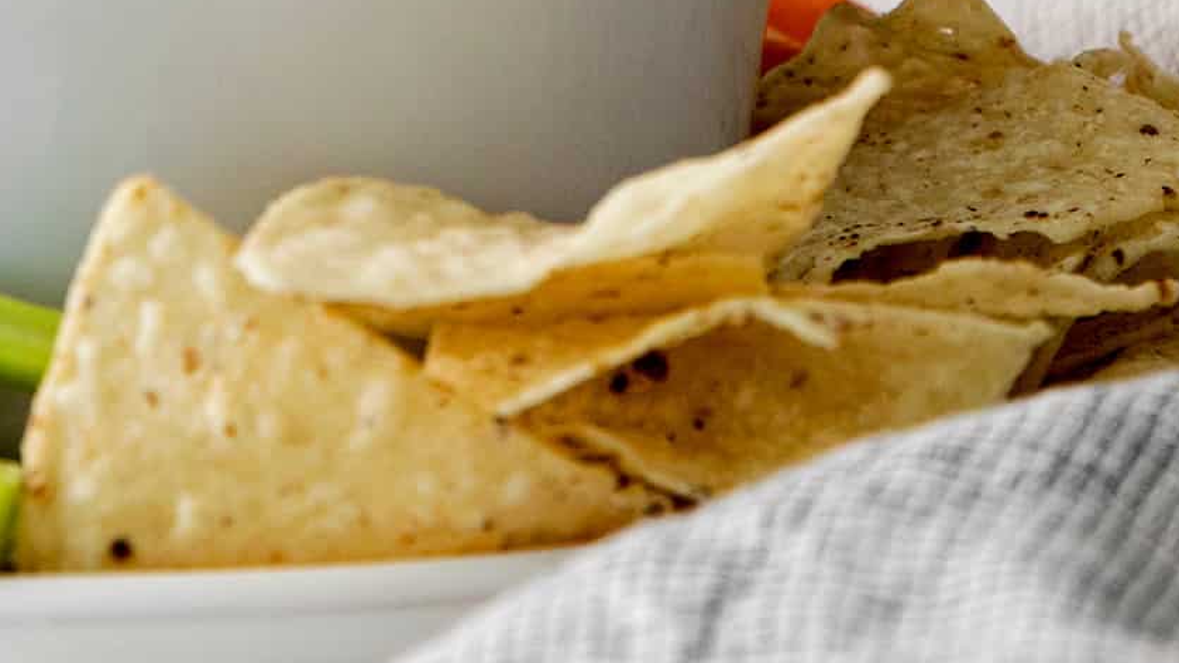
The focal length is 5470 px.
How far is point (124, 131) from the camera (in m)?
0.64
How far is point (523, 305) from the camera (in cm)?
61.6
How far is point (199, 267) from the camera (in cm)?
60.2
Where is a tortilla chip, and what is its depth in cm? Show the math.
Position in the image: (543, 258)
Edge pixels: (247, 275), (828, 186)
Apparent size = √((828 − 247)² + (275 − 186)²) = 588 px
Actual size ≈ 6.5 cm
Distance = focal length × actual size / apparent size = 5470 × 6.5 / 588 = 60.5 cm
